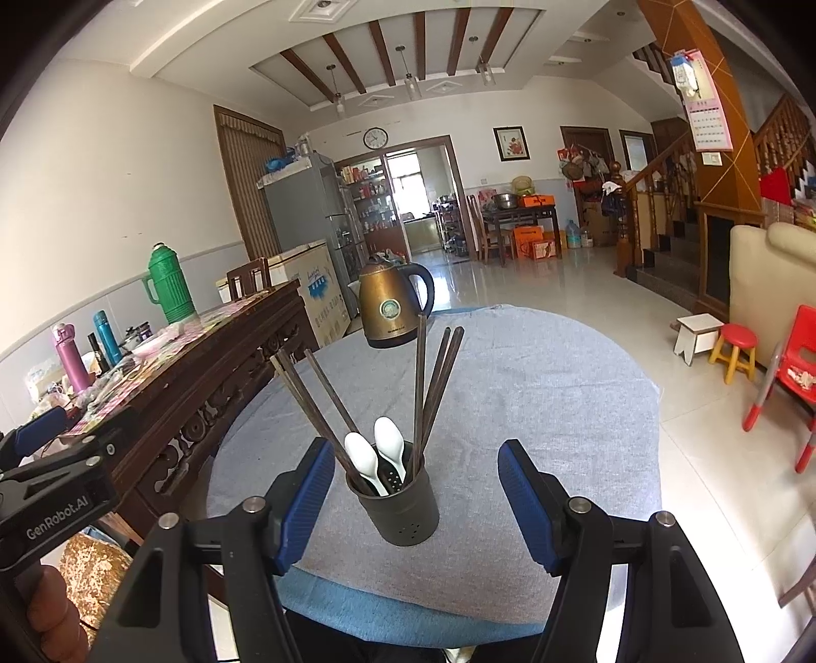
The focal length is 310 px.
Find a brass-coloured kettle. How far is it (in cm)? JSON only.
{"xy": [389, 302], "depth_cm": 77.4}
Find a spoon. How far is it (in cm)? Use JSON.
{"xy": [361, 452], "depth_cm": 29.6}
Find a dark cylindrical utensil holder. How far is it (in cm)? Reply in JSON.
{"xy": [406, 516], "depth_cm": 28.4}
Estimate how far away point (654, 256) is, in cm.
229.3
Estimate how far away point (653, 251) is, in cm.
229.0
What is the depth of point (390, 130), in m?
3.771
